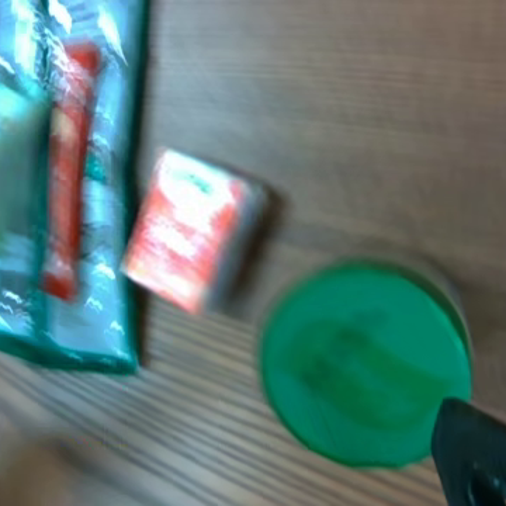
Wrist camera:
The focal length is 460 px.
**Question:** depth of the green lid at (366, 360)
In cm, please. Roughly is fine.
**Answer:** 14

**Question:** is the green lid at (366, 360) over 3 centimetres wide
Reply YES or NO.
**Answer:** YES

